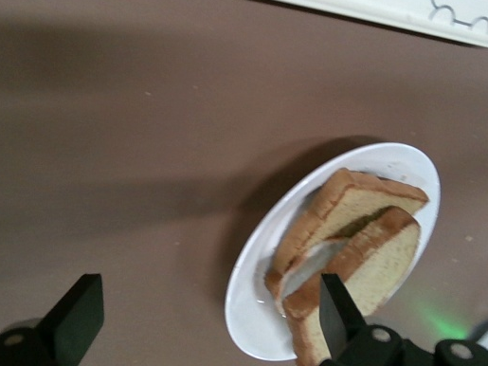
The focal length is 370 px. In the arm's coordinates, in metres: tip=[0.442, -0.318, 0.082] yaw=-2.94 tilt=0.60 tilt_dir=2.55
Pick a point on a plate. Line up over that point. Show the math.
Plate: at (258, 330)
Going straight down, the gripper lands at: (159, 183)
Error right in the picture ≈ 0.060 m
Error up in the picture ≈ -0.157 m
Picture right, in the arm's axes = (cos(yaw), sin(yaw)) = (cos(-2.94), sin(-2.94)) = (-0.980, -0.200)
Picture up, in the arm's axes = (-sin(yaw), cos(yaw)) = (0.200, -0.980)
Move = error right × picture right + error up × picture up = 0.060 × (-0.980, -0.200) + (-0.157) × (0.200, -0.980) = (-0.090, 0.142) m
New position = tip + move = (0.442, -0.318) + (-0.090, 0.142) = (0.352, -0.176) m
Distance to move = √((-0.090)² + 0.142²) = 0.168 m
Already lined up (within 0.02 m)? 0.168 ≥ 0.02, so no
